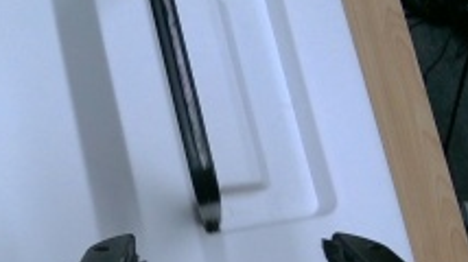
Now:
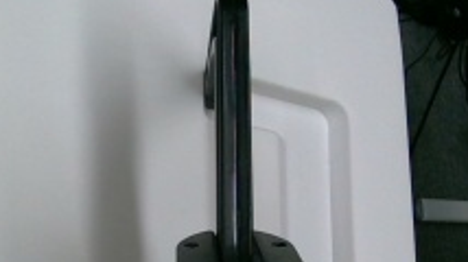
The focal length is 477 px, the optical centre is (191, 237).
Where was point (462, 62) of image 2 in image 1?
out of view
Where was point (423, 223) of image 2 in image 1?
out of view
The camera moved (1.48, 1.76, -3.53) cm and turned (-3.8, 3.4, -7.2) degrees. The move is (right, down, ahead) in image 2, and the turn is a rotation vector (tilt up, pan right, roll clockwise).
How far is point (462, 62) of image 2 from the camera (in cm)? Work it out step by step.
In image 1: out of view, so can't triangulate
Estimated depth ~ 145.7 cm
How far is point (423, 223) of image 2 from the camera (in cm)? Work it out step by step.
In image 1: out of view, so can't triangulate
Estimated depth ~ 134.7 cm
